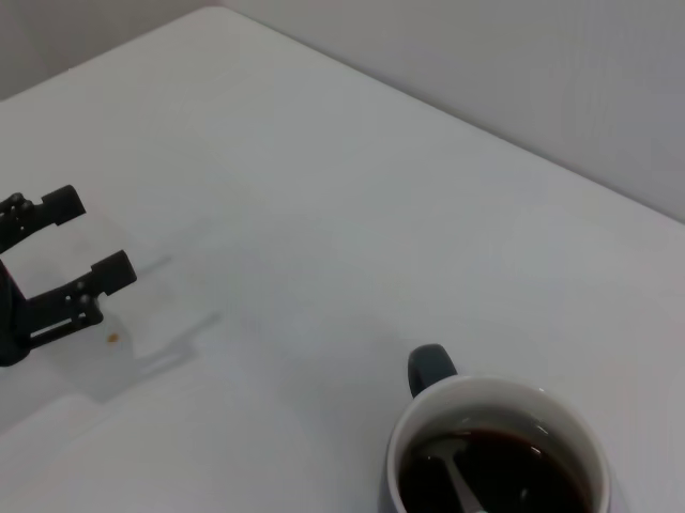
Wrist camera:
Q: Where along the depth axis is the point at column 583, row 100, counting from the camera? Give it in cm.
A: 40.9 cm
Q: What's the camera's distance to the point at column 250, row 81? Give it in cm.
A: 57.7 cm
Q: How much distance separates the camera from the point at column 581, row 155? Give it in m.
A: 0.443 m
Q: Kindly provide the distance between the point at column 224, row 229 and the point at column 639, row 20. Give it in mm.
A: 284 mm
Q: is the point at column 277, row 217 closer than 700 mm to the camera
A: Yes
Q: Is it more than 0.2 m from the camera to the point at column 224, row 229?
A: Yes
